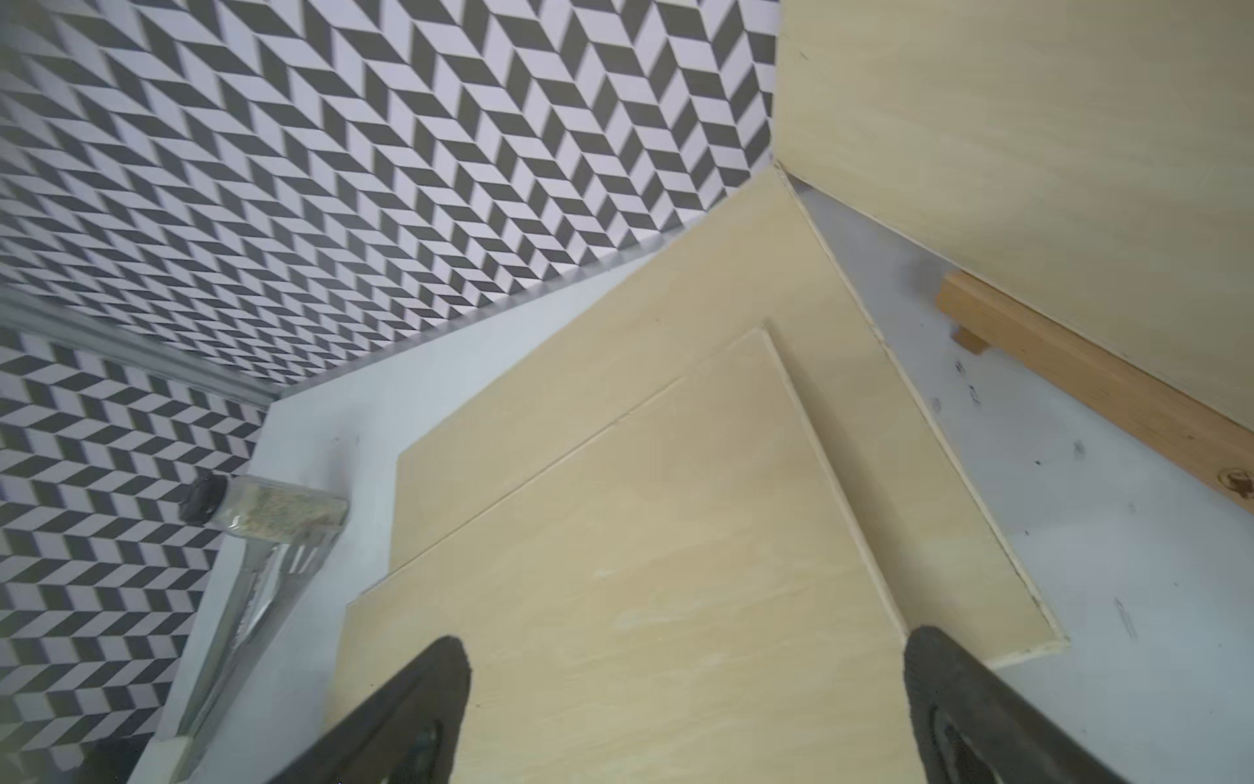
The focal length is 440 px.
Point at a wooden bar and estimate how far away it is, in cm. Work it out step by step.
Location: (1087, 388)
Opposite edges: (1091, 408), (1120, 358)
Apparent span = sqrt((1120 - 1091)^2 + (408 - 358)^2) = 58 px
Actual span ≈ 2.4 cm
Depth = focal length * actual span / apparent span = 440 * 2.4 / 58 = 18.2 cm
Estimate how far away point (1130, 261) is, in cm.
16.2
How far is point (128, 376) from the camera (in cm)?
58.0
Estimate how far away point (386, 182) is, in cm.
40.7
